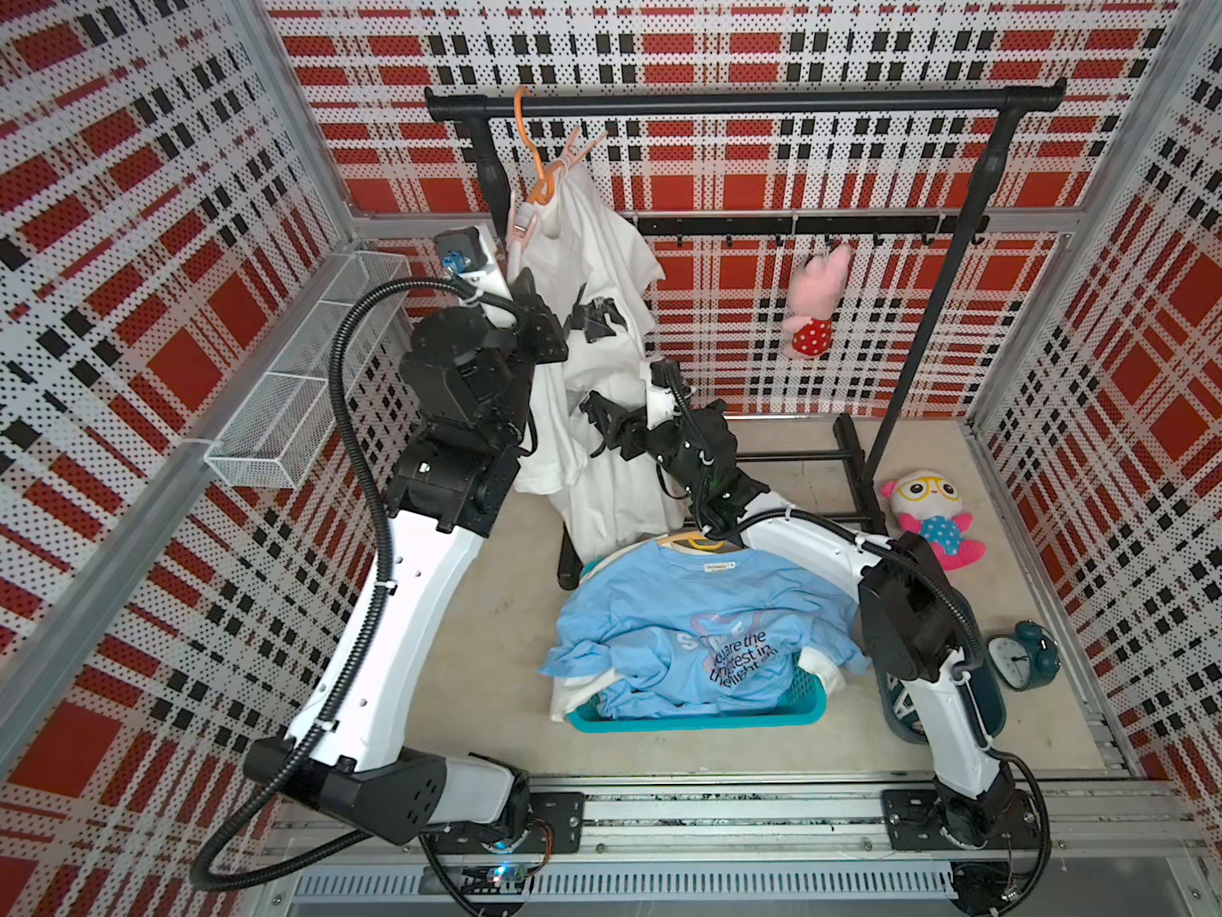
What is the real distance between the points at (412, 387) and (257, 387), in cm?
43.1
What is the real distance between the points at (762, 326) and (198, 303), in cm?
85.7
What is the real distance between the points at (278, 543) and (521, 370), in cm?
53.0
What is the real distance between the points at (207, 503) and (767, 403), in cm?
98.6
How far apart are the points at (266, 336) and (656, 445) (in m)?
0.542
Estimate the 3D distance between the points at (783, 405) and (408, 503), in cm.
96.4
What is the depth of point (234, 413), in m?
0.656
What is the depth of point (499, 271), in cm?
48.9
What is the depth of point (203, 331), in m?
0.654
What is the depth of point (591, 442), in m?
0.851
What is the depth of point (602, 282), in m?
0.807
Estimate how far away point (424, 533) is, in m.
0.429
